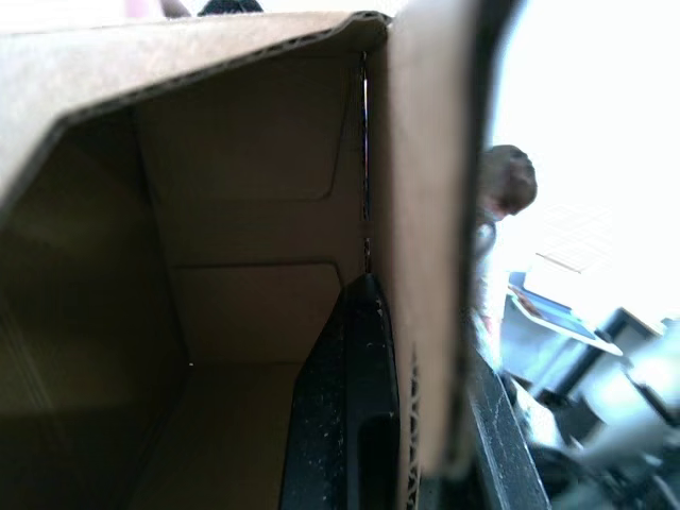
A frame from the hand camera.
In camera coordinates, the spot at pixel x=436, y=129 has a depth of 55 millimetres.
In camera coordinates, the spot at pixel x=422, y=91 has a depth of 60 millimetres.
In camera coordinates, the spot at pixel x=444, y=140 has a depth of 52 millimetres.
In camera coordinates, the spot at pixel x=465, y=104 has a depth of 47 millimetres.
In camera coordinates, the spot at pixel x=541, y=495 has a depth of 55 millimetres.
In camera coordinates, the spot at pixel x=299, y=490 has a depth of 52 millimetres.
